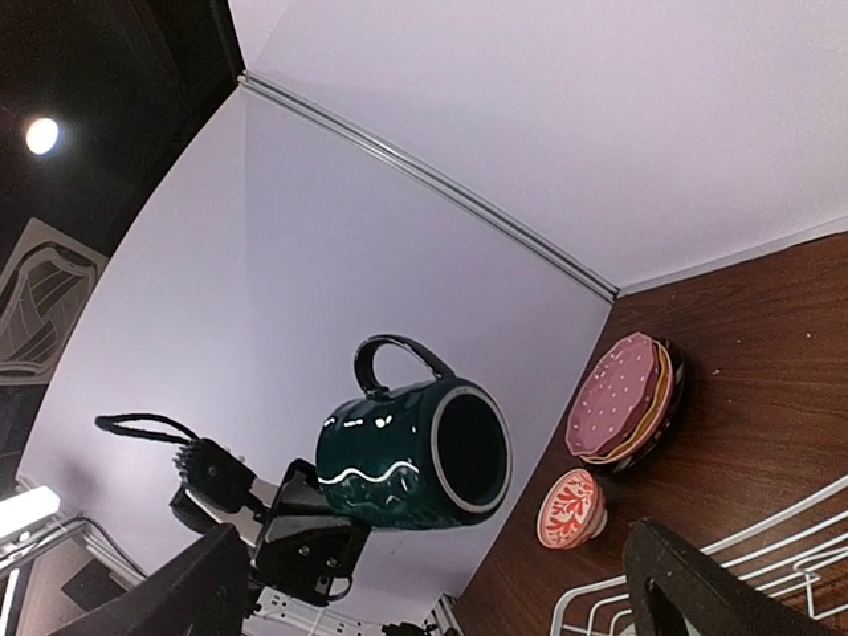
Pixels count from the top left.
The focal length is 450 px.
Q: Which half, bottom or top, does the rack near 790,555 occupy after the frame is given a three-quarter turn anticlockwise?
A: bottom
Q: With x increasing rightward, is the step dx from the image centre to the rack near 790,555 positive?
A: yes
